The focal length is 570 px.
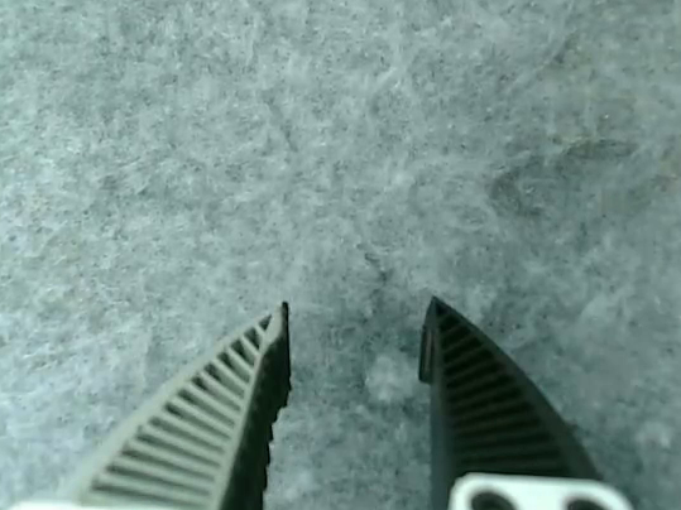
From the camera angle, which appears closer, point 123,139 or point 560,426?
point 560,426

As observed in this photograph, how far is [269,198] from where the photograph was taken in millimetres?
150

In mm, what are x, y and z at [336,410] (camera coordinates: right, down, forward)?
(-1, 38, 137)

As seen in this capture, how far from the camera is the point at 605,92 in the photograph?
15.0cm

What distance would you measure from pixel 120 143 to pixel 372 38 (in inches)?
2.92

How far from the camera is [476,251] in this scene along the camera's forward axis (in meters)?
0.143

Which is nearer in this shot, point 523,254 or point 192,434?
point 192,434

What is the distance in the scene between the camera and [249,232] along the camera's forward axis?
148 millimetres

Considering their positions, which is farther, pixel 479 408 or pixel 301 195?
pixel 301 195

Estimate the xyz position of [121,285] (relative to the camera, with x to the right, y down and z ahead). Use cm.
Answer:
(-5.6, 0.8, 14.8)

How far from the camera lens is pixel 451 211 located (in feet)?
0.477

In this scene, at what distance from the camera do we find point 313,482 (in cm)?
13.4

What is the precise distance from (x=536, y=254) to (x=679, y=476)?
6.0cm

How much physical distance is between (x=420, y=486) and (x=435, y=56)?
111 mm

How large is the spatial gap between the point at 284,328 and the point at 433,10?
0.099 m

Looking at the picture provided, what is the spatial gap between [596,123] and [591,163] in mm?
11

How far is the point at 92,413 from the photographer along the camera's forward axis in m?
0.142

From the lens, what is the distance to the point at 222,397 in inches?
4.00

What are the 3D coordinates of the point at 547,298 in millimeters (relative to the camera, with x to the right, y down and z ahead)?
(51, 11, 139)

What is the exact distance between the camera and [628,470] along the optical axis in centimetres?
12.9

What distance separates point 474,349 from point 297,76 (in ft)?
0.292
